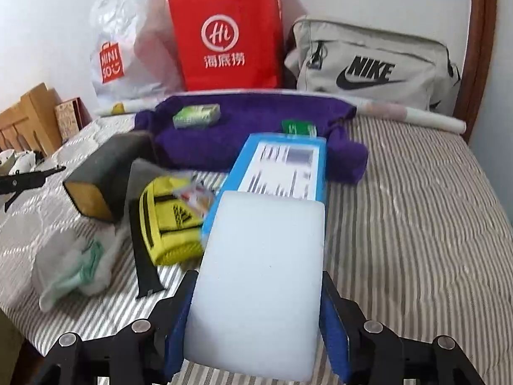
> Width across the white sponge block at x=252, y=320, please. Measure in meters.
roughly 0.051 meters
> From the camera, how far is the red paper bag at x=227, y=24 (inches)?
Close to 17.0 inches.
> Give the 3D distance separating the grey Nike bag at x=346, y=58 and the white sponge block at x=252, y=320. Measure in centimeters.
Estimated: 48.7 centimeters.
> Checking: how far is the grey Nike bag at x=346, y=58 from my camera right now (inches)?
Looks like 16.1 inches.
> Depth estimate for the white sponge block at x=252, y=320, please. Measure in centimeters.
Around 9.4 centimeters.
